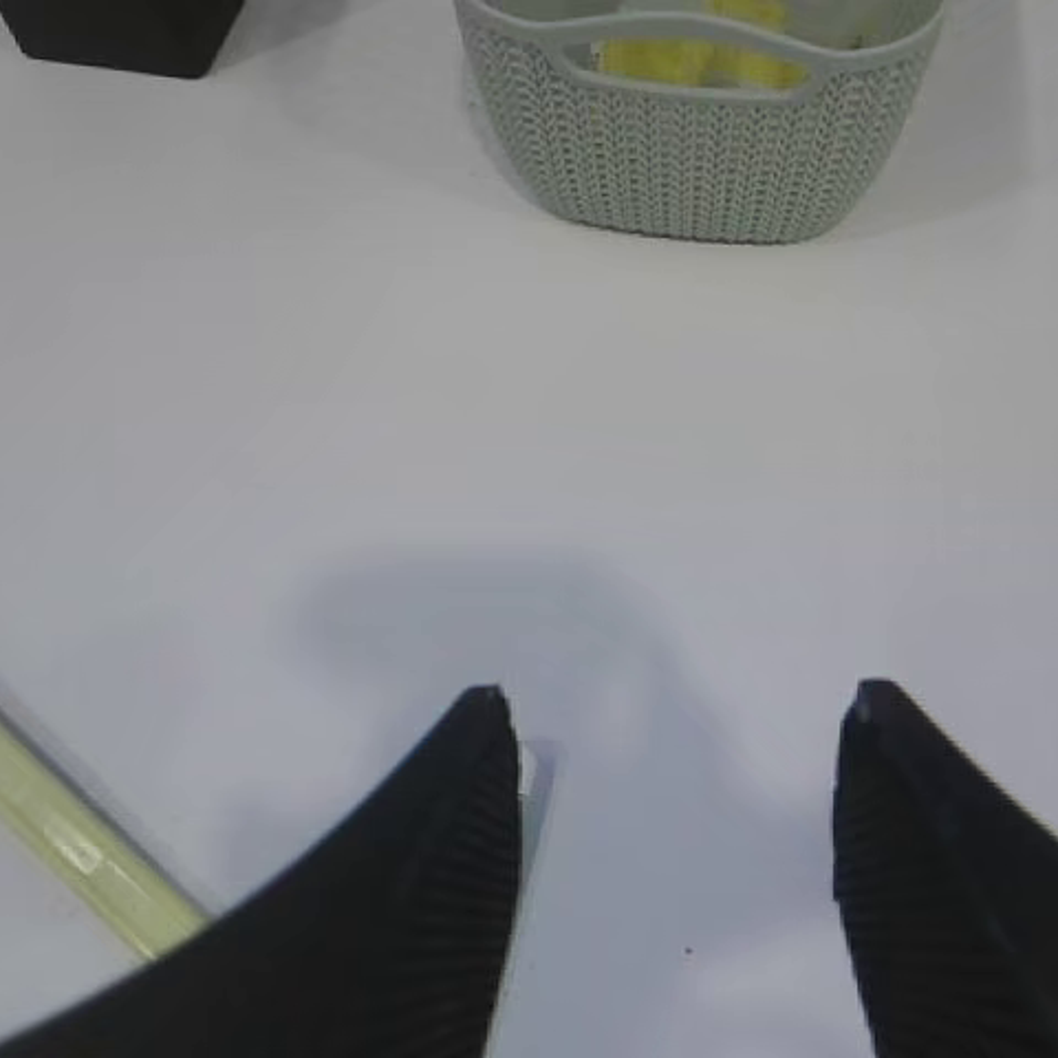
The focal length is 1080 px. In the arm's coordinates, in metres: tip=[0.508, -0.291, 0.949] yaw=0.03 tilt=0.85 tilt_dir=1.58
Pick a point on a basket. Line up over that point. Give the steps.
Basket: pixel (704, 111)
Spot straight below the gripper: (646, 861)
Error right in the picture ≈ 0.017 m
Error up in the picture ≈ 0.204 m
Picture right, in the arm's axes = (cos(yaw), sin(yaw)) = (cos(0.03), sin(0.03)) = (1.000, 0.030)
Picture up, in the arm's axes = (-sin(yaw), cos(yaw)) = (-0.030, 1.000)
Move = error right × picture right + error up × picture up = 0.017 × (1.000, 0.030) + 0.204 × (-0.030, 1.000) = (0.011, 0.205) m
Goal = tip + move = (0.508, -0.291) + (0.011, 0.205) = (0.519, -0.086) m
Length of the move = √(0.011² + 0.205²) = 0.205 m
Lined up to begin with (within 0.02 m)? 0.205 ≥ 0.02, so no
